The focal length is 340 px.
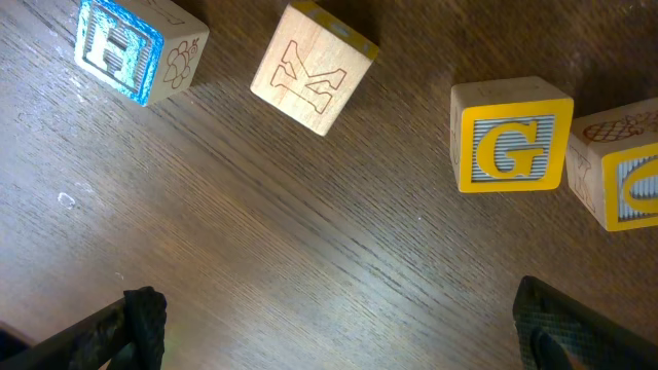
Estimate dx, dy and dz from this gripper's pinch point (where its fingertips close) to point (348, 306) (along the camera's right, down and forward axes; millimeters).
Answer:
(12, 38, 102)

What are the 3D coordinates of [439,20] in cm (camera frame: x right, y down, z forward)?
(3.9, -5.9, 11.7)

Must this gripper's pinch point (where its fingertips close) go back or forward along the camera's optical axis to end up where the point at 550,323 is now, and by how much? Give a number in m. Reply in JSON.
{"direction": "back", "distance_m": 0.022}

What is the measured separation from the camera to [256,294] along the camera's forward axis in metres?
0.208

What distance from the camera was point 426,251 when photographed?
16.6 centimetres

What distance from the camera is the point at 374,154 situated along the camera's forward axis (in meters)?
0.147

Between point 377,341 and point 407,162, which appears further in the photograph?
point 377,341

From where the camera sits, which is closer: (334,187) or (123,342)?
(123,342)

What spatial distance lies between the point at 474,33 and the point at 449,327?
0.154m

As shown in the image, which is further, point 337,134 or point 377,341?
point 377,341

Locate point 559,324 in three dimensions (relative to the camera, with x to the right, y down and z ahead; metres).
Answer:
(0.049, 0.030, 0.071)

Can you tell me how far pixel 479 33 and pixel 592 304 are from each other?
0.467 ft

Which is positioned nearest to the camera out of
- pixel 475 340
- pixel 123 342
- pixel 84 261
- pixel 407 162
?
pixel 123 342

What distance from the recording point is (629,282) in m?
0.152

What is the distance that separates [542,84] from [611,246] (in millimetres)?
88

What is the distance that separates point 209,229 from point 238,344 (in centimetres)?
10.4

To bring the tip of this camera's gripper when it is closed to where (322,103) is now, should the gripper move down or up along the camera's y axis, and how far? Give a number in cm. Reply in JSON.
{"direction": "up", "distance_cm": 6.1}

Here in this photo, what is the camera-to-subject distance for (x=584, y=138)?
0.364 ft

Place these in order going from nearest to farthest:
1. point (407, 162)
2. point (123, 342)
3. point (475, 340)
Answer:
point (123, 342)
point (407, 162)
point (475, 340)

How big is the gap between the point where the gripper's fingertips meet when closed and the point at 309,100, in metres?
0.065

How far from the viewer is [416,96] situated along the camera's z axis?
13.1 centimetres

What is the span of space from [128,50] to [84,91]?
69 mm

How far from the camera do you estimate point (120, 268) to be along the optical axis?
0.737ft

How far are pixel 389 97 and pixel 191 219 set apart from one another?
0.418ft

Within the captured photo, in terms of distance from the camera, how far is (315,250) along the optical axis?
18.0 centimetres

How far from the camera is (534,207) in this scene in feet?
0.471

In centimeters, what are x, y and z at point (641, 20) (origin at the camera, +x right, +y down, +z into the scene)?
(9.9, -5.3, 10.6)
